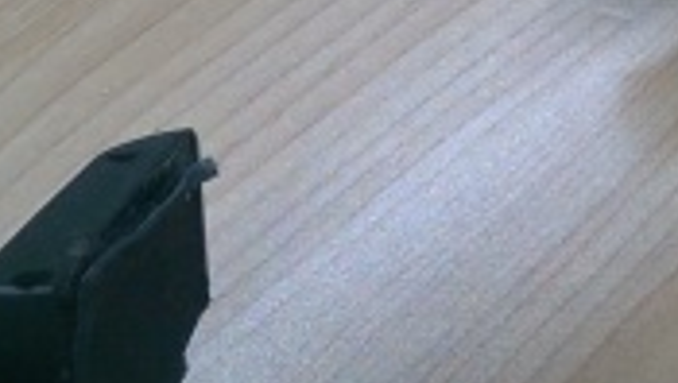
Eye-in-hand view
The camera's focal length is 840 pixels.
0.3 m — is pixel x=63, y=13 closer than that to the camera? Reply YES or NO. YES.
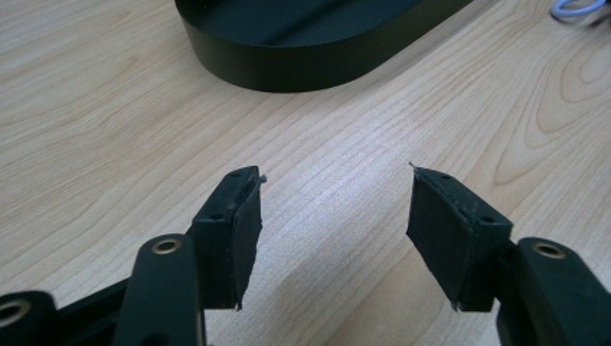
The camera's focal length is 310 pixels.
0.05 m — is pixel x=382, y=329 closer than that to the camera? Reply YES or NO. NO.
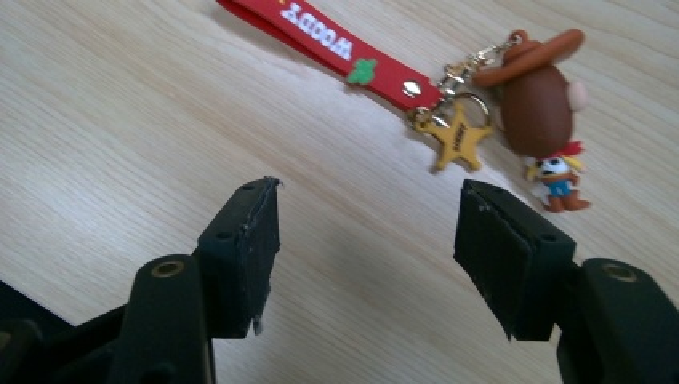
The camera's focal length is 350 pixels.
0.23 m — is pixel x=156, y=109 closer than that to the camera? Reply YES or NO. YES.
